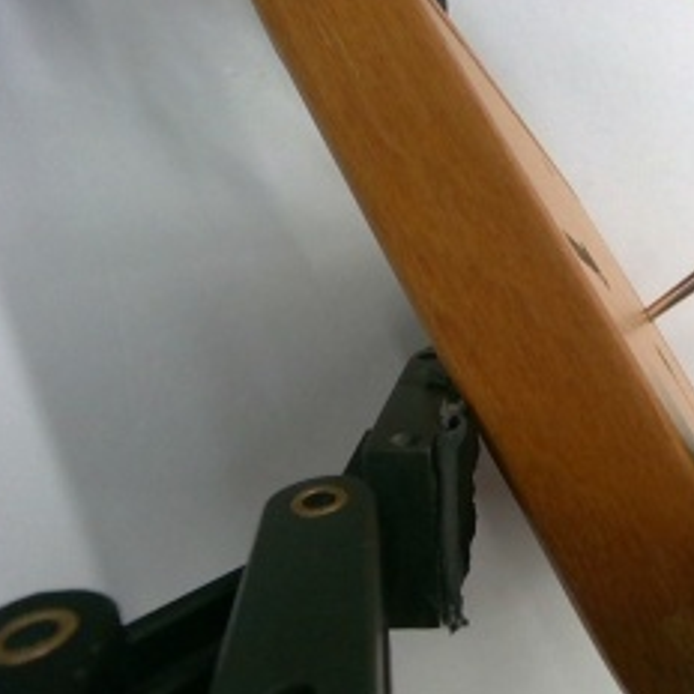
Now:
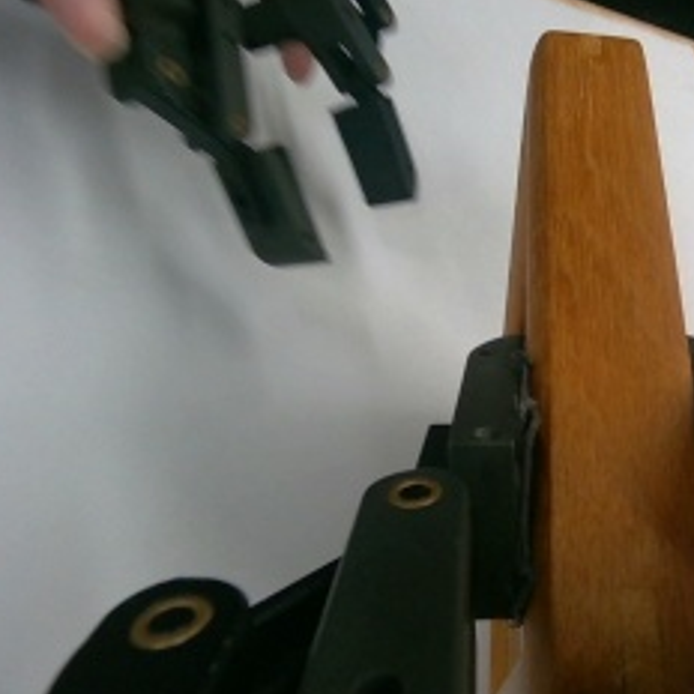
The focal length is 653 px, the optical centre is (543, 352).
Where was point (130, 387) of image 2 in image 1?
[145, 248]
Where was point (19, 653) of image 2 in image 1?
[87, 562]
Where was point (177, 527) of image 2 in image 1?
[241, 407]
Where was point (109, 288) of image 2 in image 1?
[91, 132]
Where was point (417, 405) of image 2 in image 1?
hidden
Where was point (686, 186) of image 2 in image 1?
[675, 47]
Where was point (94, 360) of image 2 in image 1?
[93, 217]
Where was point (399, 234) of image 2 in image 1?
hidden
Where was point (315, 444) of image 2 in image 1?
[373, 308]
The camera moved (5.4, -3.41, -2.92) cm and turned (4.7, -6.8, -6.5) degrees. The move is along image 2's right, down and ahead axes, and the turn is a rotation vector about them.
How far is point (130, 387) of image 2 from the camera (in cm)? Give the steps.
In image 1: (145, 248)
Lens distortion: small
Corrected for the turn = (145, 248) rotated by (-4.7, 6.8, 6.5) degrees = (258, 270)
Shift in x = 258 - 130 = 128 px
Pixels from centre = 258 - 543 = -285 px
Depth = (focal length * move right - pixels from centre * move ahead) / shift = (653 * 5.4 - (-285) * (-2.92)) / 128 = (3526.2 - 832.2) / 128 = 2694 / 128 = 21.0 cm
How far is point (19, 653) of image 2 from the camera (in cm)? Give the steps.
In image 1: (87, 562)
Lens distortion: small
Corrected for the turn = (87, 562) rotated by (-4.7, 6.8, 6.5) degrees = (162, 558)
Shift in x = 162 - 19 = 143 px
Pixels from centre = 162 - 543 = -381 px
Depth = (focal length * move right - pixels from centre * move ahead) / shift = (653 * 5.4 - (-381) * (-2.92)) / 143 = (3526.2 - 1112.52) / 143 = 2413.68 / 143 = 16.9 cm
